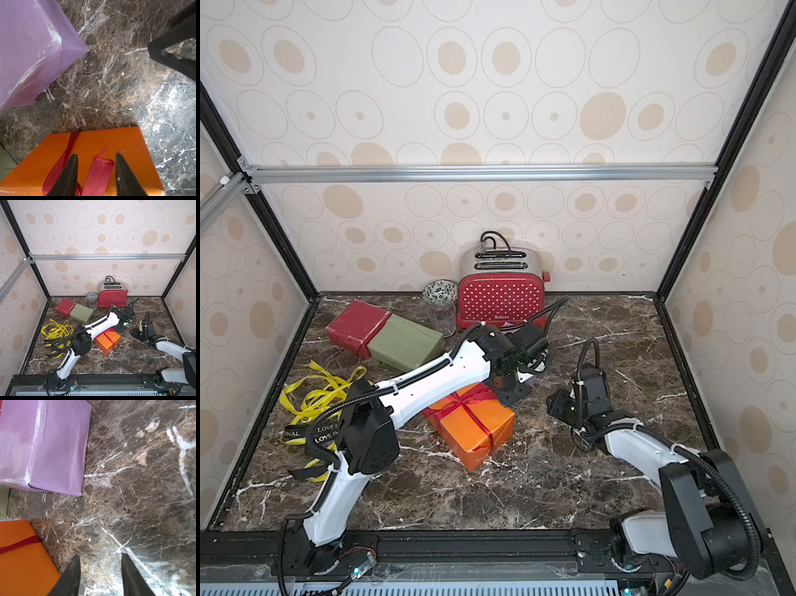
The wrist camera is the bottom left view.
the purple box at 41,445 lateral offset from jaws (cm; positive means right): -6
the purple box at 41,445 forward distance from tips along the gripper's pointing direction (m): 0.06
